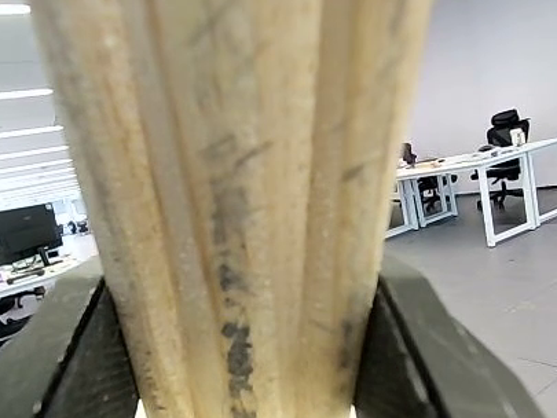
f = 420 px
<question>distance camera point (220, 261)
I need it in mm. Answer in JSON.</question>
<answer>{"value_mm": 64}</answer>
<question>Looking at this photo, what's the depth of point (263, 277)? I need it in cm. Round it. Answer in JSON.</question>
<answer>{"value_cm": 7}</answer>
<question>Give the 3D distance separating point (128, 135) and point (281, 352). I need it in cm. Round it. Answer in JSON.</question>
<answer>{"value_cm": 4}</answer>
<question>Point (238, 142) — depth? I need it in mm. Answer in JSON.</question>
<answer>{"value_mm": 63}</answer>
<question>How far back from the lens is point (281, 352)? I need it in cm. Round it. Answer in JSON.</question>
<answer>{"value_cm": 7}</answer>
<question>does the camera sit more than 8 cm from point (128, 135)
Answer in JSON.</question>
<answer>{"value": false}</answer>
